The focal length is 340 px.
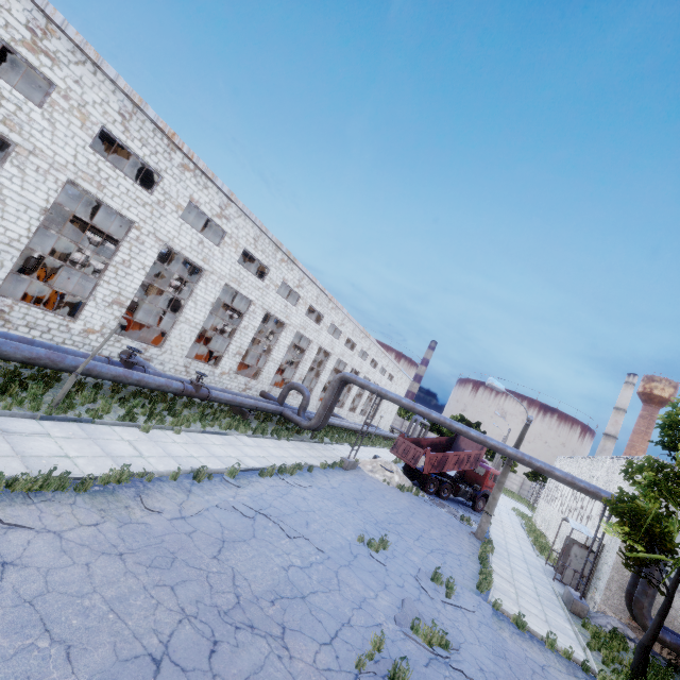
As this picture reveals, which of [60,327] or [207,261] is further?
[207,261]

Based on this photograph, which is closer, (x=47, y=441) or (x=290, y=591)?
(x=290, y=591)

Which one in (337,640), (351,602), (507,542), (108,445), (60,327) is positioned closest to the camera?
(337,640)

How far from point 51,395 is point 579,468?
116 ft

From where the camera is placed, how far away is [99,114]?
13250 millimetres

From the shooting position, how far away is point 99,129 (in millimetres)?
13406

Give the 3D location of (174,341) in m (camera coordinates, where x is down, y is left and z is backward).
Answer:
(0.09, 9.46, -19.47)

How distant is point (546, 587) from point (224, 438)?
56.0 feet

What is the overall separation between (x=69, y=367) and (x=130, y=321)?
10.3m

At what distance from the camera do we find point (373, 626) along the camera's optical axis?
7430 millimetres

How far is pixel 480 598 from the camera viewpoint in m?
11.5

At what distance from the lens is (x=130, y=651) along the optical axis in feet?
14.9

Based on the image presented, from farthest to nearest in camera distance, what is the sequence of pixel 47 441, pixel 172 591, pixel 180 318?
pixel 180 318 → pixel 47 441 → pixel 172 591

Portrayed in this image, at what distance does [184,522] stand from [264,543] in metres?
2.04

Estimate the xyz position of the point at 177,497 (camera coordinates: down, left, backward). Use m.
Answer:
(4.04, 4.15, -8.70)

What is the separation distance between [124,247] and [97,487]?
39.1ft

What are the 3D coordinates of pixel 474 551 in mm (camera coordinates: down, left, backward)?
(10277, -6516, -16484)

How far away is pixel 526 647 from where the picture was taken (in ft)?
32.0

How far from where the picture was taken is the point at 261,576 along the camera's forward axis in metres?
7.28

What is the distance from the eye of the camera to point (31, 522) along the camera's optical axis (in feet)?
19.0

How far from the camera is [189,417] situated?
14.9 meters

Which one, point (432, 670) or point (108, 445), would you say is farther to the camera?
point (108, 445)

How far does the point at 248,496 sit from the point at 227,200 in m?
15.8
